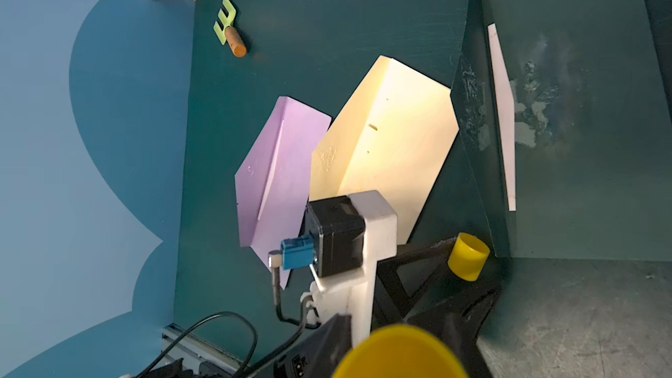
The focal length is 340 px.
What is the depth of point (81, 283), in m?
0.616
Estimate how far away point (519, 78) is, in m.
0.278
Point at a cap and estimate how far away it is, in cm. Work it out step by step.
Location: (469, 257)
Edge pixels: (458, 276), (477, 238)
Span in the image = √((477 − 458)² + (276 − 238)²) = 42 px
Physical span ≈ 3.2 cm
Distance from the camera = focal length × physical span / span in the image = 340 × 3.2 / 42 = 25.9 cm
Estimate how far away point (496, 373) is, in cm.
7.6
